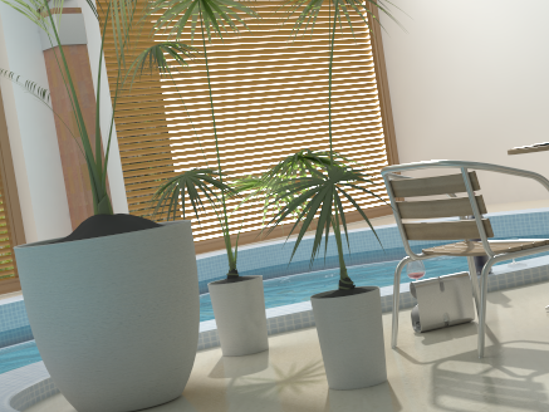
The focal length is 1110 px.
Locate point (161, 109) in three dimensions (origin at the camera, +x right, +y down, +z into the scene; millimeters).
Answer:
(-1208, -1024, 11974)

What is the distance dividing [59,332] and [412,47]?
407 inches

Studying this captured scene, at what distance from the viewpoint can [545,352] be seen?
3.96m

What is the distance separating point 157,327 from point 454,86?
32.4ft

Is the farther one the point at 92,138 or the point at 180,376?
the point at 92,138

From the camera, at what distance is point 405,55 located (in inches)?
542

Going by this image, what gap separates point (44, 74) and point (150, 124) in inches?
64.6

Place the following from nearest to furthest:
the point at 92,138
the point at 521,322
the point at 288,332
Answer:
the point at 521,322
the point at 288,332
the point at 92,138

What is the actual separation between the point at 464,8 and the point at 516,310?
856 centimetres

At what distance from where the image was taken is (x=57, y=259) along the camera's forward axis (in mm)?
3843

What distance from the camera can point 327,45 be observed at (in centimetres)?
1366

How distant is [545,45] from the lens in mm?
12260

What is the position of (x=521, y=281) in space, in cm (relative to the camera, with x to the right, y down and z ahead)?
(129, 40, 579)

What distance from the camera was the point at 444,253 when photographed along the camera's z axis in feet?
14.7

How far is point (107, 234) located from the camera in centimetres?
394

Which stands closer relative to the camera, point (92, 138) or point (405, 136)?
point (92, 138)

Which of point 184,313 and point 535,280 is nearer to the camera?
point 184,313

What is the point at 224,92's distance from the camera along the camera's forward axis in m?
12.6

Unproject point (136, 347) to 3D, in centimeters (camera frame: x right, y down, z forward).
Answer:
(-48, 49, 387)

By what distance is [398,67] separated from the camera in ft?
45.5

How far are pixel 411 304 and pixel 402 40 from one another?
8582 millimetres

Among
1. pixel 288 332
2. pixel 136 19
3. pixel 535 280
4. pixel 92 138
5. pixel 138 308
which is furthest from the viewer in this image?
pixel 136 19

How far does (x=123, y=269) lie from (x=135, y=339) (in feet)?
0.82
